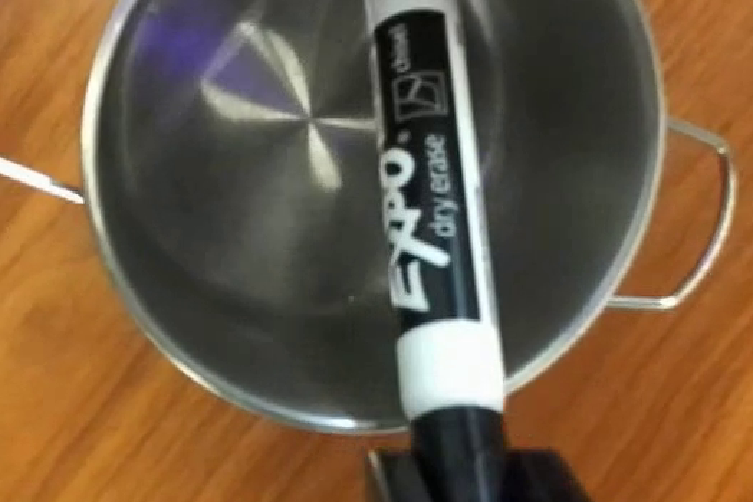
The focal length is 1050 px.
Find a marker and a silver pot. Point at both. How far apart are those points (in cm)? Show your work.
Marker: pixel (451, 373), depth ≈ 16.1 cm
Silver pot: pixel (229, 196), depth ≈ 23.6 cm
Offset across the image ≈ 5.7 cm
Depth offset = 23.6 − 16.1 = 7.5 cm
Distance = √(offset across the image² + depth offset²) = √(5.7² + 7.5²) = 9.4 cm
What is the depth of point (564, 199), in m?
0.202
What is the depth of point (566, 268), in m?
0.198
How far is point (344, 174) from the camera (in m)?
0.239
